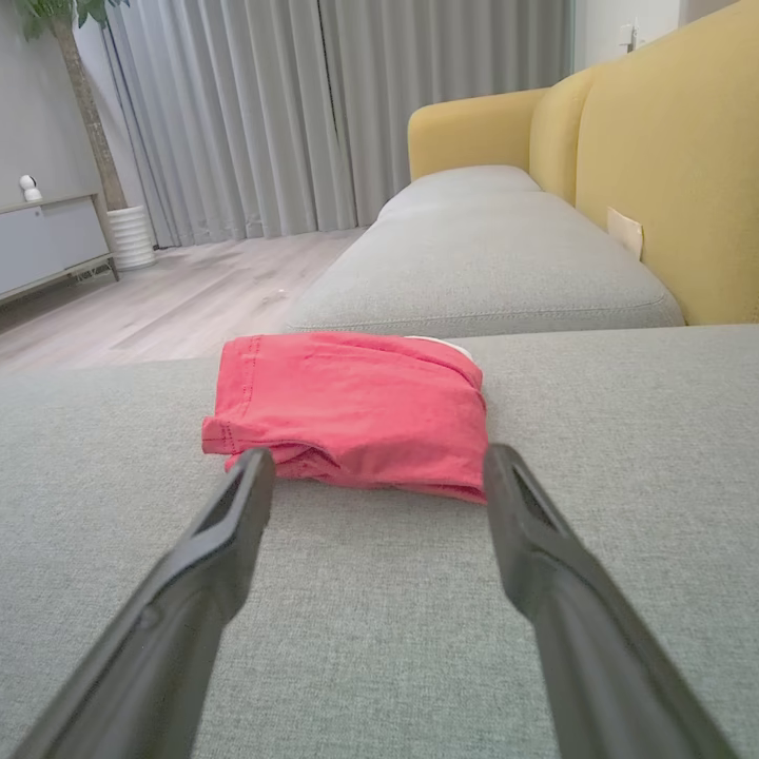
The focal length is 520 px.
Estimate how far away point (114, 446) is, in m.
0.362
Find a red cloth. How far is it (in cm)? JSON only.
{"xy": [363, 407], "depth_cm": 26.7}
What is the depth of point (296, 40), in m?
3.286
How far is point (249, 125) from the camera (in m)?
3.575
